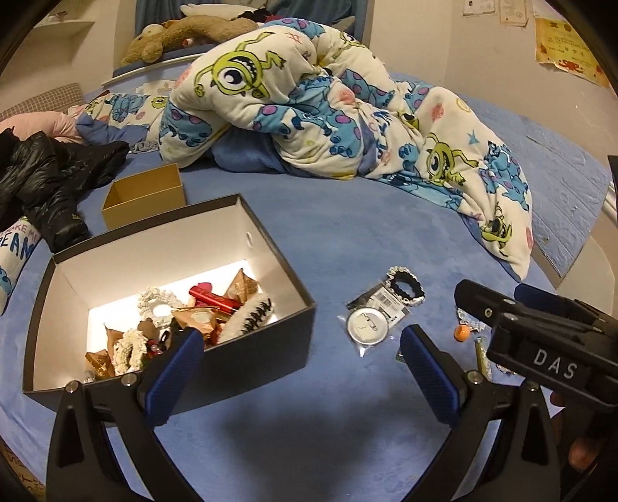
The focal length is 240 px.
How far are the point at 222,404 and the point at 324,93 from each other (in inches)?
29.41

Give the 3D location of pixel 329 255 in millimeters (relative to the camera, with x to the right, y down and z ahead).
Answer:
(45, -6, 404)

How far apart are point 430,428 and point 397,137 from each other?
727 millimetres

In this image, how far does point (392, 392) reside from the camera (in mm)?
232

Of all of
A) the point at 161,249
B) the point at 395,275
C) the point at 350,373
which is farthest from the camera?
the point at 395,275

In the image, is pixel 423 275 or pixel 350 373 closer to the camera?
pixel 350 373

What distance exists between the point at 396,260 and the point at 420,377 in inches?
13.40

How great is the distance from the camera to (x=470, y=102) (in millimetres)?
728

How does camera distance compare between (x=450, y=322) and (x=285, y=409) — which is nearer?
(x=285, y=409)

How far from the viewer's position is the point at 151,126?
834mm

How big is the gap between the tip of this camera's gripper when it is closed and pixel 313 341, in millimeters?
169

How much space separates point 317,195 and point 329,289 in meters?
0.295

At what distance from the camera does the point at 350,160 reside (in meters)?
0.618

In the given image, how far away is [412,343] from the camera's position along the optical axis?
0.313 ft

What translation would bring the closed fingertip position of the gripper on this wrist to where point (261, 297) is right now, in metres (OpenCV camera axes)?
(-0.051, 0.013, 0.158)

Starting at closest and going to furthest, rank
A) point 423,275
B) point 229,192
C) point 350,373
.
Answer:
point 350,373 < point 423,275 < point 229,192

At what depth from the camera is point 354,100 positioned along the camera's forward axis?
1.991 ft

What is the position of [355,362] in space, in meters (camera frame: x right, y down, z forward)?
(0.064, 0.125, 0.263)

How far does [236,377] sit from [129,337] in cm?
14.3

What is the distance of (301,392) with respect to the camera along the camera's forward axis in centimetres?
23.4

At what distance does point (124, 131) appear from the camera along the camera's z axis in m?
0.811

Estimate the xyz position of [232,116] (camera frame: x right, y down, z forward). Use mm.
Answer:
(-172, -349, 489)

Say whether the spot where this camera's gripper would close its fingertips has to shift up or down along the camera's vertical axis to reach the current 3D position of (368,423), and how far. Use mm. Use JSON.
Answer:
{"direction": "down", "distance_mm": 144}

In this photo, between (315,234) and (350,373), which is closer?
(350,373)

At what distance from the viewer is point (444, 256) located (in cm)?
41.5

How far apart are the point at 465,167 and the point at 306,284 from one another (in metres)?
0.615

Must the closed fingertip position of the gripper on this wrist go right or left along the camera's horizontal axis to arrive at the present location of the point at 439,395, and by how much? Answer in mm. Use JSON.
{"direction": "right", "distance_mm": 50}
